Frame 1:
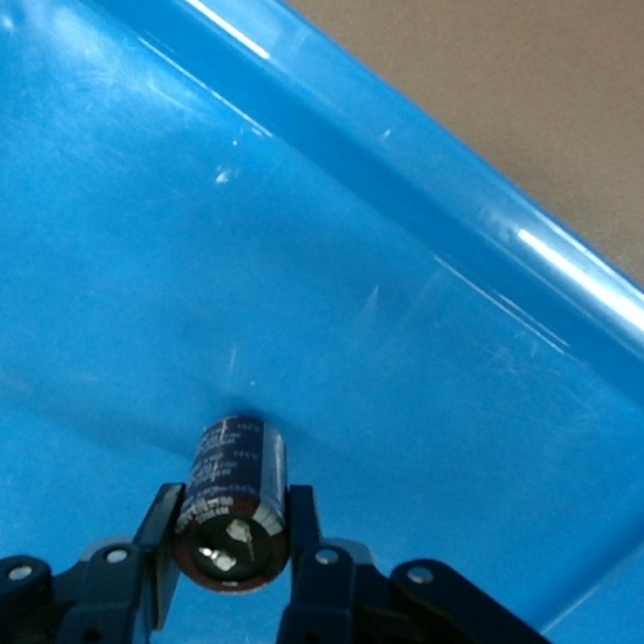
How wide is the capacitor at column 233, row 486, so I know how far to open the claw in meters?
About 0.03 metres.
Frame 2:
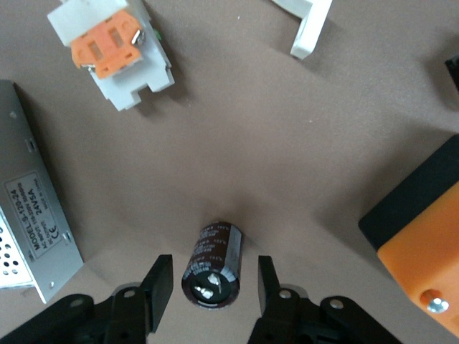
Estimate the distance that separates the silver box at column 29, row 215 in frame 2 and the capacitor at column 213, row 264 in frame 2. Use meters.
Best guess: 0.11 metres.
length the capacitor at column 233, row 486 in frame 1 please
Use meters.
It comes to about 0.05 metres.
